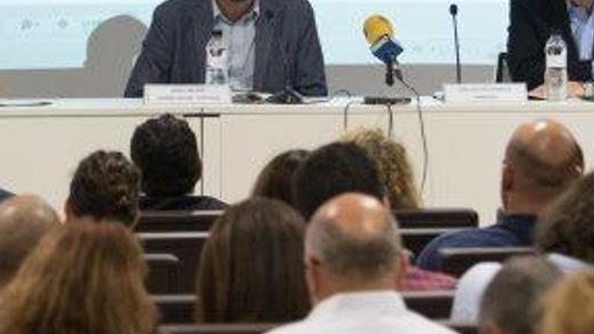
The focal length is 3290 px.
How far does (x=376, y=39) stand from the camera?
1215cm

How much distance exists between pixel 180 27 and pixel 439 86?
113 inches

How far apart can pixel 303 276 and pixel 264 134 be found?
16.7ft

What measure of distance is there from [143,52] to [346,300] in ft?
23.9

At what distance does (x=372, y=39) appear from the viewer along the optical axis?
12199mm

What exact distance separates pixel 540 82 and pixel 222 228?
6385 mm

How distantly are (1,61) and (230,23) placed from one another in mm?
2388

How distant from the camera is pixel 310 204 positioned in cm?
824

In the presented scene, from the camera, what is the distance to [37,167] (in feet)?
38.9

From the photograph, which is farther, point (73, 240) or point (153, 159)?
point (153, 159)

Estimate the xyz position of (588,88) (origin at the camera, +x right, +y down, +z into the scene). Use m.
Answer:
(1.12, -0.30, 12.62)

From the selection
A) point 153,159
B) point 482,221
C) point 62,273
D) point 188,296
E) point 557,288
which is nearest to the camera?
point 557,288

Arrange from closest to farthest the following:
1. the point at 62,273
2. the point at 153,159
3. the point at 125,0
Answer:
the point at 62,273, the point at 153,159, the point at 125,0

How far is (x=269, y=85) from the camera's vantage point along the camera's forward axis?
43.2 feet

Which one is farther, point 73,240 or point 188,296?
point 188,296

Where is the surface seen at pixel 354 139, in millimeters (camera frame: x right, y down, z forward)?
(165, -78, 9491)

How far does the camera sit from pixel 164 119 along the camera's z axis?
990 cm

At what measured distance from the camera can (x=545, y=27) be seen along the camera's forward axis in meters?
13.2

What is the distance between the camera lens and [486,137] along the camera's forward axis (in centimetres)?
1201

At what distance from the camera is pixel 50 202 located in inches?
465

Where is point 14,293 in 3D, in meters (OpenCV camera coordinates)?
(-0.51, 0.23, 5.89)

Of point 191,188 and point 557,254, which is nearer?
point 557,254

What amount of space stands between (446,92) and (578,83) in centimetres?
85
